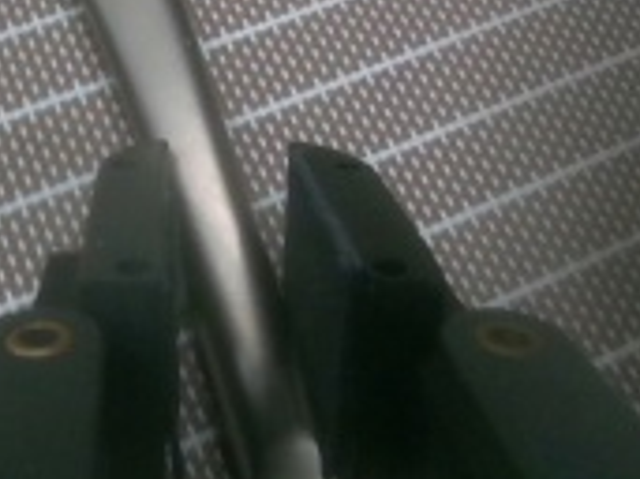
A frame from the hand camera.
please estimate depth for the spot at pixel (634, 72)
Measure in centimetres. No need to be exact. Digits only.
14
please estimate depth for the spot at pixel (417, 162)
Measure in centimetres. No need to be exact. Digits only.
12
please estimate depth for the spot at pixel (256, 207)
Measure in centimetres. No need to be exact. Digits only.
10
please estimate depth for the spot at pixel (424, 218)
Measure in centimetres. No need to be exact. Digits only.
12
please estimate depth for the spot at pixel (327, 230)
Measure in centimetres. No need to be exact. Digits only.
8
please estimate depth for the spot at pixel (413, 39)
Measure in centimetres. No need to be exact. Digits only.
13
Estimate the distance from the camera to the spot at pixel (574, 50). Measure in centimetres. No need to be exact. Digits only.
13
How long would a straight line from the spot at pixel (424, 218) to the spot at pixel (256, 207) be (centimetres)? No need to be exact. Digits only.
3
